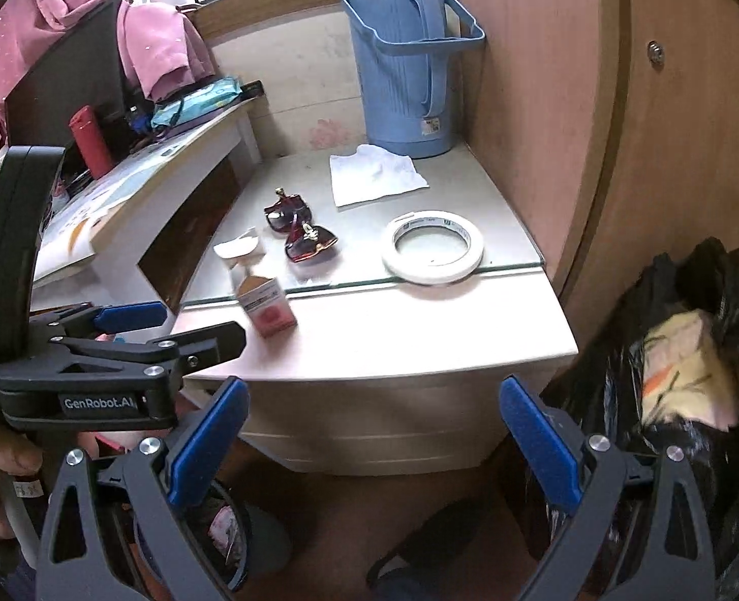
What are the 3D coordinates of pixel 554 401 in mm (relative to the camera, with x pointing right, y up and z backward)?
(244, -136, -349)

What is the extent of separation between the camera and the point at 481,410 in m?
0.32

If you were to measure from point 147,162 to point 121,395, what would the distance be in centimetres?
39.8

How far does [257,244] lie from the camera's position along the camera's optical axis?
23.2cm

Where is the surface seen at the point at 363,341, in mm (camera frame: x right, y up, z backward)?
(-5, -34, -260)

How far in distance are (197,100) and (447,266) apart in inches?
18.57

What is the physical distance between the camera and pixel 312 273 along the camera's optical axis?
1.033 ft

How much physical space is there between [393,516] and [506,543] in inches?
11.18

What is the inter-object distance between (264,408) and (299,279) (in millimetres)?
147

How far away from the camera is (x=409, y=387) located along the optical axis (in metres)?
0.25

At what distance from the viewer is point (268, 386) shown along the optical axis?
26.0 cm

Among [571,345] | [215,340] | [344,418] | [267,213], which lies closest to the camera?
[215,340]

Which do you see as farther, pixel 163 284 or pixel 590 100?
pixel 163 284

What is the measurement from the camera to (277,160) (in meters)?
0.55

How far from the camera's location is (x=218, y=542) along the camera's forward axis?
0.50 metres

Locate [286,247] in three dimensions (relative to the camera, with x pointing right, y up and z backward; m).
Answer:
(-0.087, 0.055, -0.316)

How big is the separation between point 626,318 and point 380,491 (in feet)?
2.12

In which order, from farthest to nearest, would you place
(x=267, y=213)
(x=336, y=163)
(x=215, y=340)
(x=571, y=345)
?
1. (x=336, y=163)
2. (x=267, y=213)
3. (x=571, y=345)
4. (x=215, y=340)

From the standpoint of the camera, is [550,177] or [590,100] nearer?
[590,100]

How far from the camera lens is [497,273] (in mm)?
282

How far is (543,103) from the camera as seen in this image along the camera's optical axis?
0.699ft

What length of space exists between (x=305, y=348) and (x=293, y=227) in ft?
0.43

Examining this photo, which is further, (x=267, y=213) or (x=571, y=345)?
(x=267, y=213)
